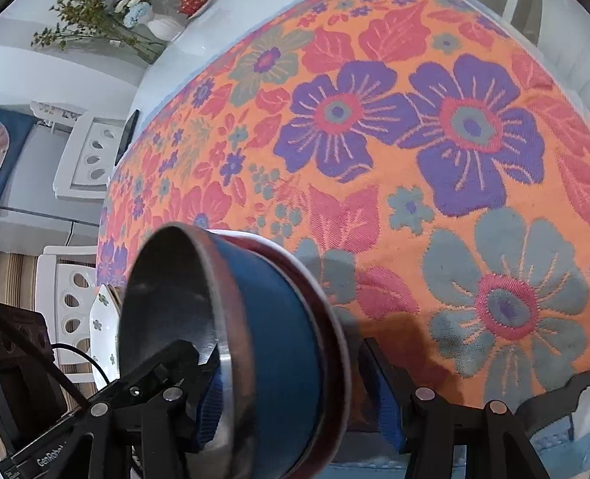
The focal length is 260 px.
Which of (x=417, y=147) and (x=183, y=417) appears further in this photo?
(x=417, y=147)

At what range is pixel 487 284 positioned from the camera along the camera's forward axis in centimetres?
10.5

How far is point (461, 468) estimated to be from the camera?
0.082m

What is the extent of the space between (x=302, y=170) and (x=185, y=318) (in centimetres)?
12.7

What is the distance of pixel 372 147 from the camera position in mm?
157

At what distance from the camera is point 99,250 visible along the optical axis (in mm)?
465

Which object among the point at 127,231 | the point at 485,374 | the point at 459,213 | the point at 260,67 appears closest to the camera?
the point at 485,374

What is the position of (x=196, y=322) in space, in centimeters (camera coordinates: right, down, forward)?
(-5.6, 4.6, 13.6)

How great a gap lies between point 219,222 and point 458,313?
0.648ft

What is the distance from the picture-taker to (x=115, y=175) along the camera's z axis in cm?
50.7

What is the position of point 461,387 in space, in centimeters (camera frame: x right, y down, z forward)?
(8.7, 7.2, 9.8)

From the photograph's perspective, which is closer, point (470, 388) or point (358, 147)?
point (470, 388)

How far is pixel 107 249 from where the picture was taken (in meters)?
0.432

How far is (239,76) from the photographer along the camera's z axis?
27.5 cm

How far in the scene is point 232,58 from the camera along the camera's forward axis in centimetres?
30.1

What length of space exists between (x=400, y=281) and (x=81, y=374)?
2.330 ft

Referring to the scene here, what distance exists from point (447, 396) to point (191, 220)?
0.262 meters

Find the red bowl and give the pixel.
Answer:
(335,327)
